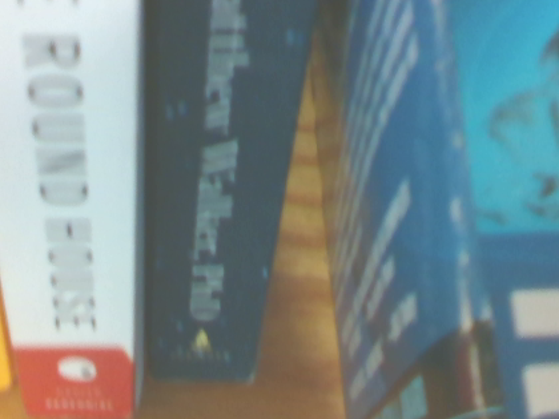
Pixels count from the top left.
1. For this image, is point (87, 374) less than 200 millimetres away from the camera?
yes
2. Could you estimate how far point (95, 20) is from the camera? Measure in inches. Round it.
4
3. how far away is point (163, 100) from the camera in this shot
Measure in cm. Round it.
12
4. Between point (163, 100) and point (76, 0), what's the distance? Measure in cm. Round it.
3
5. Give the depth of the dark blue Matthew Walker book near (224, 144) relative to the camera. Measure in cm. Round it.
13
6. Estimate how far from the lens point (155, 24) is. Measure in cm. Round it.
11
